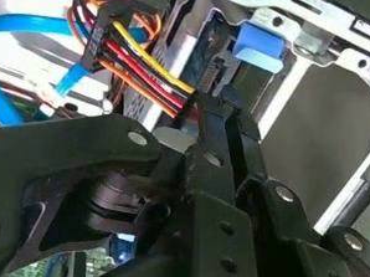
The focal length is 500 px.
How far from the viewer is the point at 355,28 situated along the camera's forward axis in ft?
0.51

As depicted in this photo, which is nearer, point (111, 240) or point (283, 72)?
point (111, 240)

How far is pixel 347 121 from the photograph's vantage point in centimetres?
23.4

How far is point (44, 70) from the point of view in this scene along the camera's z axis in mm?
331

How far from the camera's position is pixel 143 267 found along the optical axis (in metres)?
0.08

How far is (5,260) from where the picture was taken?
0.07 meters

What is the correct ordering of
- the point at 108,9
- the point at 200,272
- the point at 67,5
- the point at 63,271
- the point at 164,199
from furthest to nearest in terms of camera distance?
1. the point at 63,271
2. the point at 67,5
3. the point at 108,9
4. the point at 164,199
5. the point at 200,272

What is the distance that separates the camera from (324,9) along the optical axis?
152 millimetres

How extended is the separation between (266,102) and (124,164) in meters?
0.09

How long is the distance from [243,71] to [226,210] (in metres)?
0.09

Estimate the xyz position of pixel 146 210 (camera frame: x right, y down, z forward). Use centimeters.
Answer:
(-0.9, 1.7, 11.4)

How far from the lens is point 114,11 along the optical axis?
0.17 meters

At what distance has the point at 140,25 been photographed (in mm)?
226

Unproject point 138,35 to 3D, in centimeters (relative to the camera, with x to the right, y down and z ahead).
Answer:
(-2.1, -4.7, 22.5)

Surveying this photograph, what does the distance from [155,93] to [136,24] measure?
0.225 ft

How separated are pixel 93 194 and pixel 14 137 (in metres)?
0.03

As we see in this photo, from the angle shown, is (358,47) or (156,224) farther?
(358,47)

